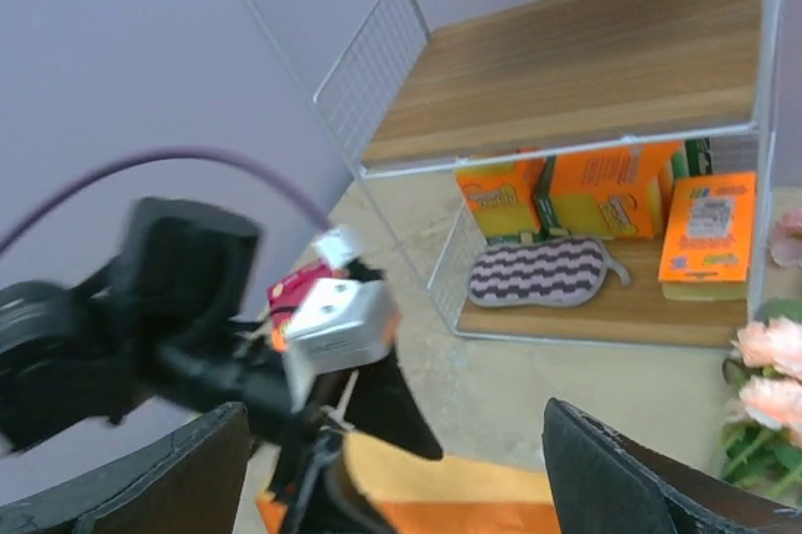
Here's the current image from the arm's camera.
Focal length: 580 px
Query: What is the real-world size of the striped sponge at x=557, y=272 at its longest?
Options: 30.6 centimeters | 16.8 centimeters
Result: 16.8 centimeters
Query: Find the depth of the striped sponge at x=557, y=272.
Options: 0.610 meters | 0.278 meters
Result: 0.610 meters
